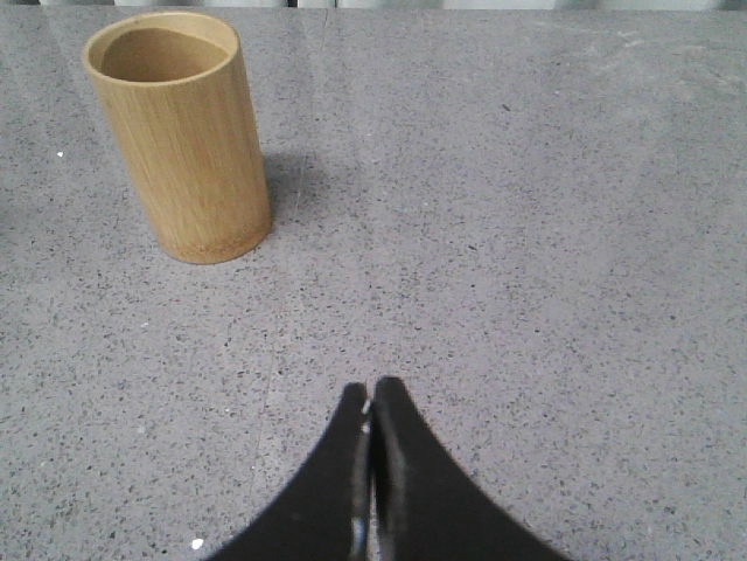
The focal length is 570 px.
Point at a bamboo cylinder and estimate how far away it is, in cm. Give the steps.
Location: (188, 99)
Edge pixels: (125, 161), (251, 109)
Size in pixels = √((251 − 125)² + (161 − 109)²) = 136 px
Physical size ≈ 7.4 cm
Depth = focal length × physical size / size in pixels = 570 × 7.4 / 136 = 31.0 cm
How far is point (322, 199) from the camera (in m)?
0.418
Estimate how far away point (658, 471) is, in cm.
28.1
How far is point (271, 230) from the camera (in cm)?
39.5
